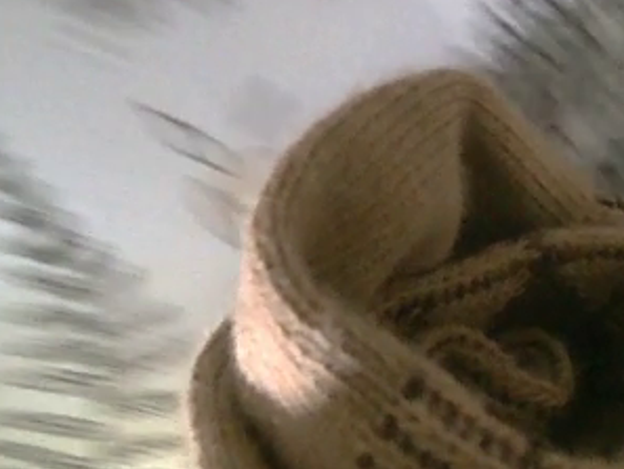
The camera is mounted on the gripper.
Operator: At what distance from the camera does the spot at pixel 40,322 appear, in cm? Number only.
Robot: 8.1
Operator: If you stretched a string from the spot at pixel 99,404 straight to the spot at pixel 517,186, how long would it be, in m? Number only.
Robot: 0.049
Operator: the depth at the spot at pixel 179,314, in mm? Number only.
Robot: 85
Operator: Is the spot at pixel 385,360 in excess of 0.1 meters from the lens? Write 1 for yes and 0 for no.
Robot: 0
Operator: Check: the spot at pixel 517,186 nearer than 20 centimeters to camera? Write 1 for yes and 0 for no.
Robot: 1
